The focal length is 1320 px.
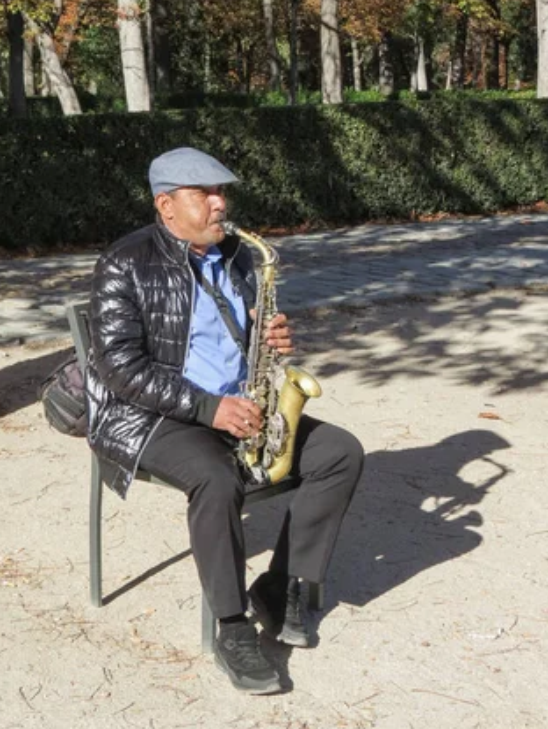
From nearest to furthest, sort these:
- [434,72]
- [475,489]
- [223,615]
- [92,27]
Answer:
[223,615] < [475,489] < [92,27] < [434,72]

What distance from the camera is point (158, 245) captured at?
4435 millimetres

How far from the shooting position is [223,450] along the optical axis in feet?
14.1

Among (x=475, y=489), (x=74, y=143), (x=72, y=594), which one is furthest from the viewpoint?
(x=74, y=143)

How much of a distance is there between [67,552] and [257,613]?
1.04m

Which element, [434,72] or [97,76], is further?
[434,72]

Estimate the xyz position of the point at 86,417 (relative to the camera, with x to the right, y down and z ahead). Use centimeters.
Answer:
(-66, 19, 462)

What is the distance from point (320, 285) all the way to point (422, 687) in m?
7.22

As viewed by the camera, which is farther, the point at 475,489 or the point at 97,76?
the point at 97,76

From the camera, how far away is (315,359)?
8447 mm

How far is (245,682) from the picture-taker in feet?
13.1

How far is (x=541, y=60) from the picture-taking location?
25.5 metres

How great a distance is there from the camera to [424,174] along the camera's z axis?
17.2 metres

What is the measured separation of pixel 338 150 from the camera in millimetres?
16408

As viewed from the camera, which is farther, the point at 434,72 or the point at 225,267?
the point at 434,72

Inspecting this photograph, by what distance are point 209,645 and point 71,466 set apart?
221cm

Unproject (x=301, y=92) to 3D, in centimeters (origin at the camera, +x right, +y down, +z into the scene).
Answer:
(108, -1083, 5235)

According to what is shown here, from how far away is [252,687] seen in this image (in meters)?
3.99

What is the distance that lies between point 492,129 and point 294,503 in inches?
567

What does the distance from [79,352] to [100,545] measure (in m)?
0.75

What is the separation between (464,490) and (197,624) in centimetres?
177

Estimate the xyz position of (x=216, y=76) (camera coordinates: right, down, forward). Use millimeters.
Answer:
(-2485, -12548, 57239)

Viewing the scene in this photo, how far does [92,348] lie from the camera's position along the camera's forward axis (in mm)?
4478
